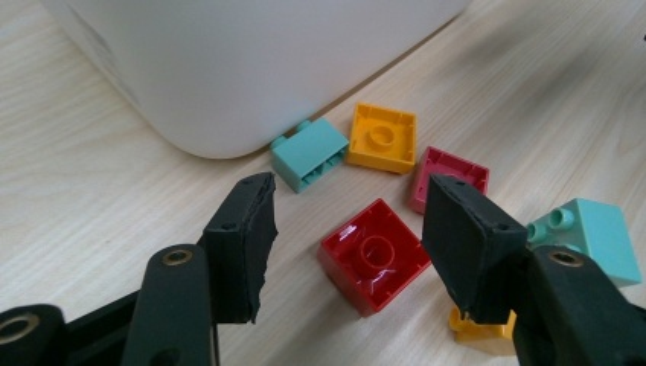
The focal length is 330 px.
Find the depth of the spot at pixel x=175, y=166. The spot at pixel x=175, y=166 sits about 15.5 centimeters away.
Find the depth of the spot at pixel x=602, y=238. The spot at pixel x=602, y=238 sits about 12.7 centimeters away.
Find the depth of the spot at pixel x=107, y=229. The spot at pixel x=107, y=229 sits about 13.7 centimeters away.
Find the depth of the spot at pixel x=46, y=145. The spot at pixel x=46, y=145 sits about 15.3 centimeters away.
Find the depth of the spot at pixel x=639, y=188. The spot at pixel x=639, y=188 sits about 18.2 centimeters away.
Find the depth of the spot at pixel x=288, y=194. The spot at pixel x=288, y=194 sits about 15.5 centimeters away.
